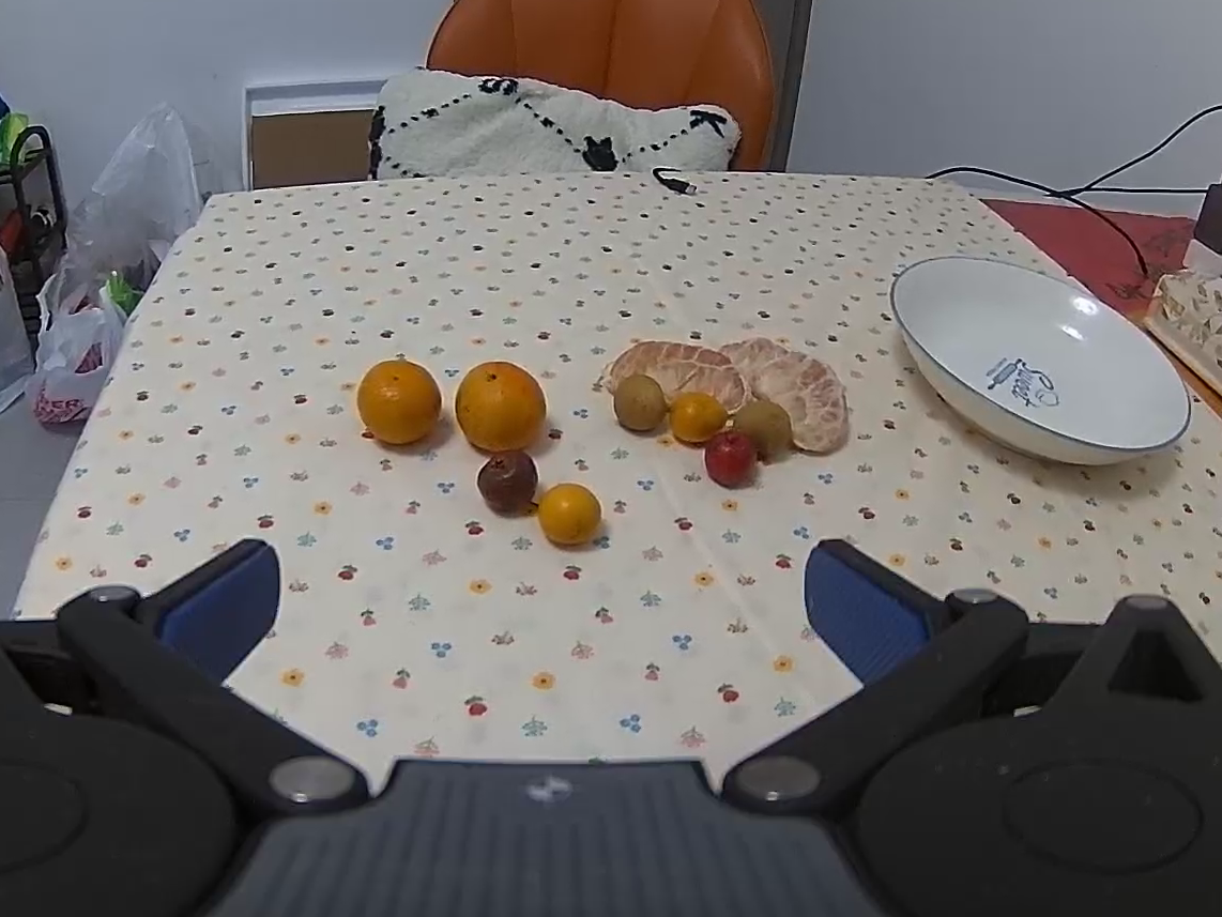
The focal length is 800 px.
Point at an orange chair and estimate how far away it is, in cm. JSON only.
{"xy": [609, 40], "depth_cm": 105.4}
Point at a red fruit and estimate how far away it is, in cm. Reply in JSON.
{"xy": [729, 459], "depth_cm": 34.4}
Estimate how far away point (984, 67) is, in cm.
121.9
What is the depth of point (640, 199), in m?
0.624
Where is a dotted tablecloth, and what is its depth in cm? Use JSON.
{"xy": [662, 275], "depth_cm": 51.6}
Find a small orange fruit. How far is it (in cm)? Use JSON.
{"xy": [568, 513], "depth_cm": 30.9}
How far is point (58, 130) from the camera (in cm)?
159.0
